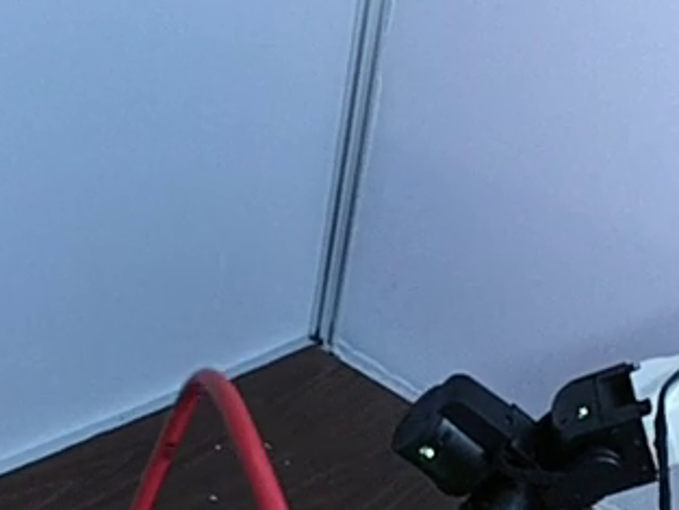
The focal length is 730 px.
How far away from the viewer does the spot at pixel (283, 7) sit in cm? Reply in plain English.

Roughly 83.3 cm from the viewpoint.

Need the closer of the spot at pixel (9, 222) and the spot at pixel (421, 170) to the camera. Reply in plain English.

The spot at pixel (9, 222) is nearer.

Range to the spot at pixel (315, 263) in cm? Reply in plain English.

It's roughly 106.3 cm from the lens.

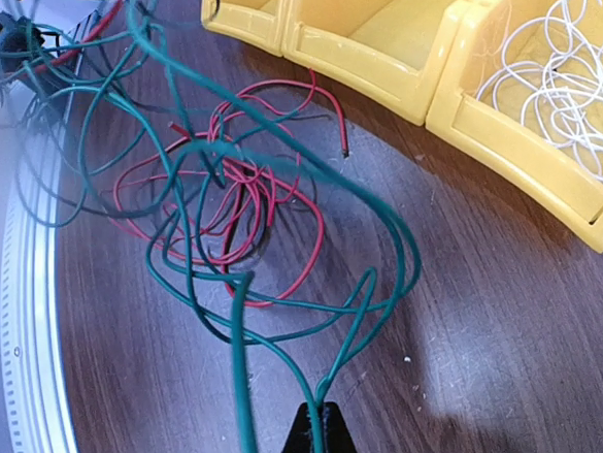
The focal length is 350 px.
How far away from the viewer does the spot at pixel (81, 413) sit in cm? Reply in plain English.

Roughly 22.0 cm from the viewpoint.

Need the closer of the spot at pixel (202, 420) and the spot at pixel (567, 196) to the camera. Reply in plain English.

The spot at pixel (567, 196) is nearer.

Range to the spot at pixel (34, 198) in cm? Reply in plain English.

It's roughly 34.0 cm from the lens.

